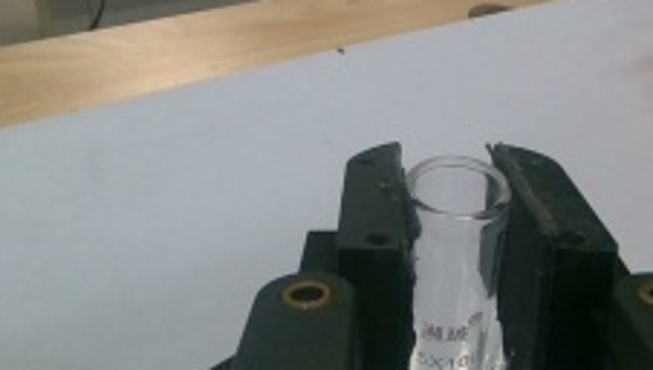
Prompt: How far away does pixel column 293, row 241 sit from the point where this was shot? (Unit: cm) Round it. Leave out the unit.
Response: 26

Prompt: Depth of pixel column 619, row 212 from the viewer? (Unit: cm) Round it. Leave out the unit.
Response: 29

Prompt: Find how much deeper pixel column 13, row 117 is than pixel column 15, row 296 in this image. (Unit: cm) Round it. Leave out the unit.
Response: 10

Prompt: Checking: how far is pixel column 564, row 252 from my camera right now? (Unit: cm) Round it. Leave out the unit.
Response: 8

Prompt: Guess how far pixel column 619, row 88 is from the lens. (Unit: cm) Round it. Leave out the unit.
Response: 36

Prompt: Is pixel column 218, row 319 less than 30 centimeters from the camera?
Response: Yep.

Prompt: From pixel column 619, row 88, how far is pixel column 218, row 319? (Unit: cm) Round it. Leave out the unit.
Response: 27

